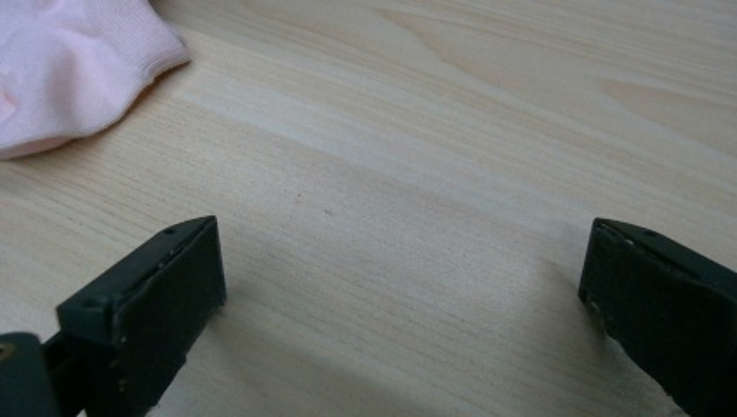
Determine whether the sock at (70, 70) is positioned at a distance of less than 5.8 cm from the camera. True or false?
False
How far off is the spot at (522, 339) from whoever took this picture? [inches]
About 3.6 in
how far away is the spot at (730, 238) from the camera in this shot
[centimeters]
About 10.4 cm
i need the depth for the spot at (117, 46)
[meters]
About 0.136 m
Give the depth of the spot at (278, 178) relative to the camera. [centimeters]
About 11.4 cm
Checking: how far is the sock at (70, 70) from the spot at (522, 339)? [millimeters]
About 167 mm
